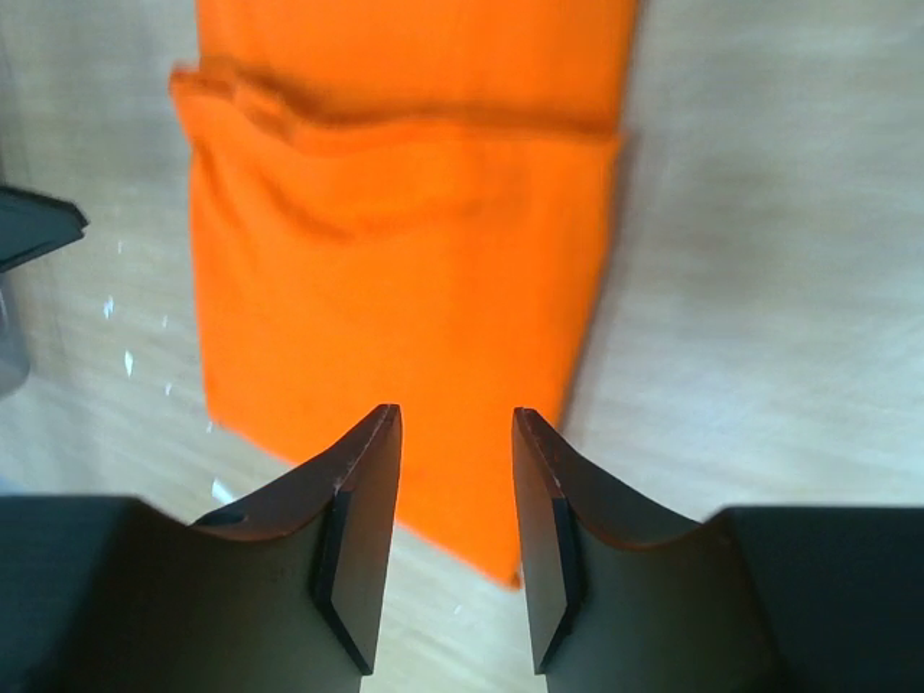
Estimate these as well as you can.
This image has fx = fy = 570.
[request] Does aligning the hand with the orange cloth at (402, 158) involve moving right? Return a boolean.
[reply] False
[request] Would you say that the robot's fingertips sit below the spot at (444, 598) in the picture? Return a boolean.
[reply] False
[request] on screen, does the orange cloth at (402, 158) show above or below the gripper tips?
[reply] Above
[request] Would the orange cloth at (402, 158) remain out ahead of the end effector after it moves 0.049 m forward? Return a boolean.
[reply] True
